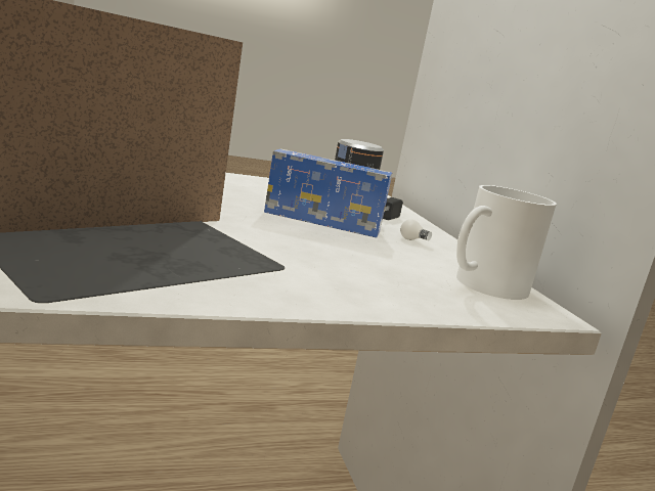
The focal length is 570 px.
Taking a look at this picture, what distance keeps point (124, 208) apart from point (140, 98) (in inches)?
4.74

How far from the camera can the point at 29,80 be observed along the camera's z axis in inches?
21.05

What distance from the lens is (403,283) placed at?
632 mm

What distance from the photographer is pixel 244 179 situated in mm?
1026

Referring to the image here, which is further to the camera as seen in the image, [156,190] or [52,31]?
[156,190]

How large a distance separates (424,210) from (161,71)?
563 millimetres

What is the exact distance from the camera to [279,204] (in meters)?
0.816

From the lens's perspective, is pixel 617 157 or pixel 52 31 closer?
pixel 52 31

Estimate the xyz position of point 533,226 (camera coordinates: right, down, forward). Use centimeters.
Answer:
(22.6, -2.1, 62.2)

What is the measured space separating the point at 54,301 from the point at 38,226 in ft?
0.567

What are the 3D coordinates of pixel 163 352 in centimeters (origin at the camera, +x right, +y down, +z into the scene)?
(-46.2, 30.1, 163.5)

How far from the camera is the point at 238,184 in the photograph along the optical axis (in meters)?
0.976

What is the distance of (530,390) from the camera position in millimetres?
730

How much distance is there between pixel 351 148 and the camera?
0.880 meters

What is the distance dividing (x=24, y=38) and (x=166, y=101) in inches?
5.95

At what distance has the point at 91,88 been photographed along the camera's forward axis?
576mm

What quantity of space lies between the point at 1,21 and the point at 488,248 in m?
0.519

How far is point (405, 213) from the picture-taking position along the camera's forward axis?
3.278ft

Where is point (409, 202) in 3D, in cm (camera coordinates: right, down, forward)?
(15.8, -8.3, 109.9)

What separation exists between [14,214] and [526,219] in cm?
52.1
